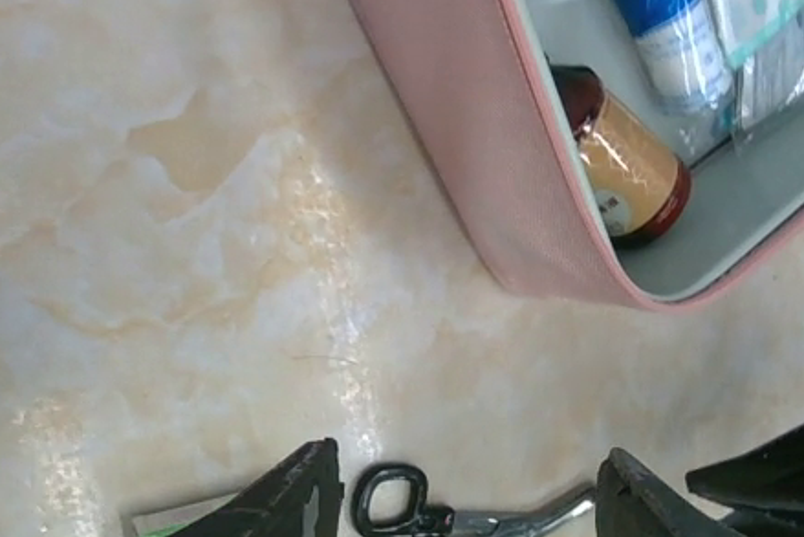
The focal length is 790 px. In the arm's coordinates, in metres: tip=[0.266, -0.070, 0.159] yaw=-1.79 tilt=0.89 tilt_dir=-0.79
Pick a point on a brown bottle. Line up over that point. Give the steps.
Brown bottle: pixel (640, 178)
Where the gripper would land: (223, 365)
Gap right in the picture ≈ 0.144 m
Gap up in the picture ≈ 0.066 m
Picture right, in the arm's axes = (cos(yaw), sin(yaw)) = (cos(-1.79), sin(-1.79)) = (-0.217, -0.976)
Picture up, in the arm's axes = (-sin(yaw), cos(yaw)) = (0.976, -0.217)
Move = gap right · picture right + gap up · picture up = 0.144 · (-0.217, -0.976) + 0.066 · (0.976, -0.217) = (0.033, -0.155) m
New position = tip + move = (0.266, -0.070) + (0.033, -0.155) = (0.299, -0.225) m
Length of the move = √(0.033² + (-0.155)²) = 0.158 m
Lined up before moving (within 0.02 m)? 0.158 ≥ 0.02, so no
